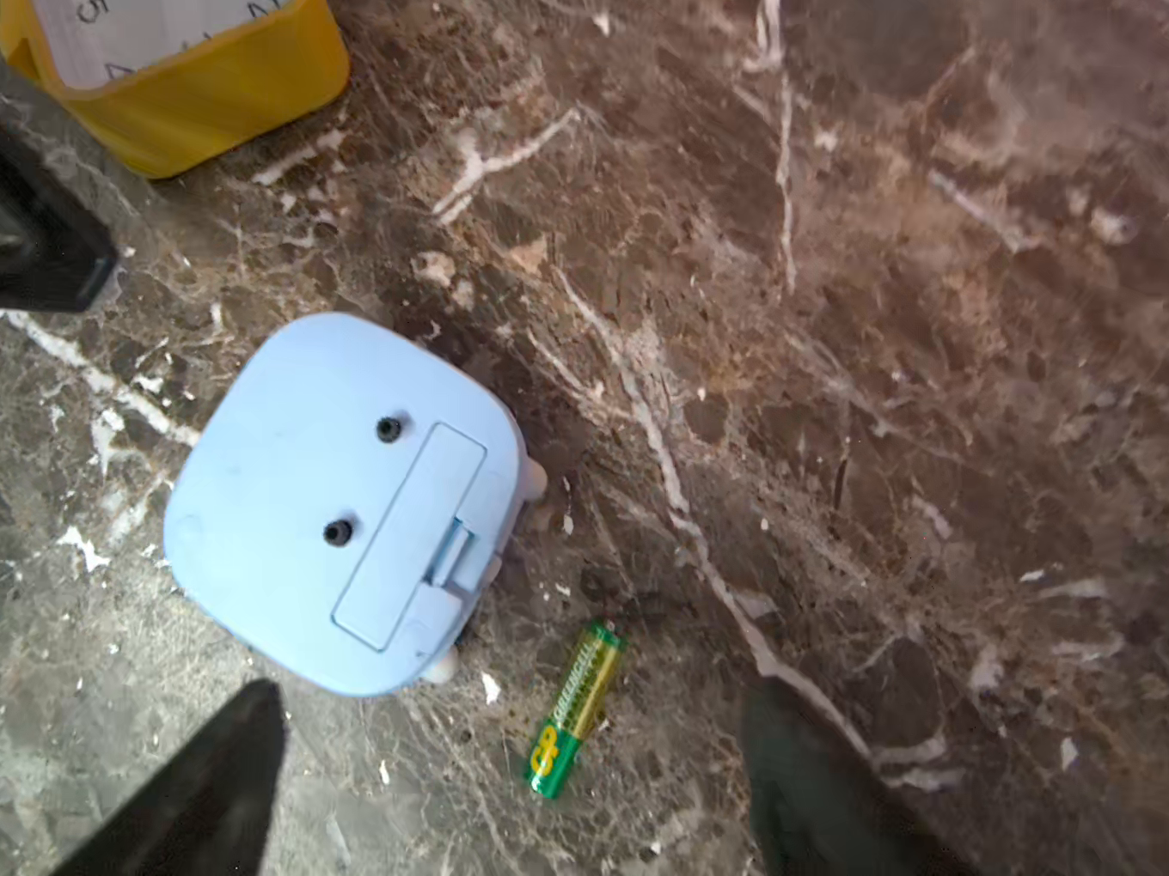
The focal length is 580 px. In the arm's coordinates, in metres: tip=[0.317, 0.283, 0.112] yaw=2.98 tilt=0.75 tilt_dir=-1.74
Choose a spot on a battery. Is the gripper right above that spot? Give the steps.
Battery: at (598, 652)
Spot straight below the gripper: (509, 632)
Gap right in the image ≈ 0.027 m
Gap up in the image ≈ -0.005 m
Image right, in the arm's axes = (cos(yaw), sin(yaw)) = (cos(2.98), sin(2.98)) = (-0.987, 0.161)
Image up, in the arm's axes = (-sin(yaw), cos(yaw)) = (-0.161, -0.987)
Move = gap right × image right + gap up × image up = 0.027 × (-0.987, 0.161) + (-0.005) × (-0.161, -0.987) = (-0.026, 0.009) m
New position = tip + move = (0.317, 0.283) + (-0.026, 0.009) = (0.291, 0.292) m
Length of the move = √((-0.026)² + 0.009²) = 0.028 m
Lined up (within 0.02 m)? 0.028 ≥ 0.02, so no
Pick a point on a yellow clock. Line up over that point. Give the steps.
Yellow clock: at (168, 26)
Spot straight below the gripper: (509, 632)
Gap right in the image ≈ -0.123 m
Gap up in the image ≈ 0.192 m
Image right, in the arm's axes = (cos(yaw), sin(yaw)) = (cos(2.98), sin(2.98)) = (-0.987, 0.161)
Image up, in the arm's axes = (-sin(yaw), cos(yaw)) = (-0.161, -0.987)
Move = gap right × image right + gap up × image up = -0.123 × (-0.987, 0.161) + 0.192 × (-0.161, -0.987) = (0.090, -0.209) m
New position = tip + move = (0.317, 0.283) + (0.090, -0.209) = (0.407, 0.074) m
Length of the move = √(0.090² + (-0.209)²) = 0.228 m
Lined up before the move (within 0.02 m)? 0.228 ≥ 0.02, so no
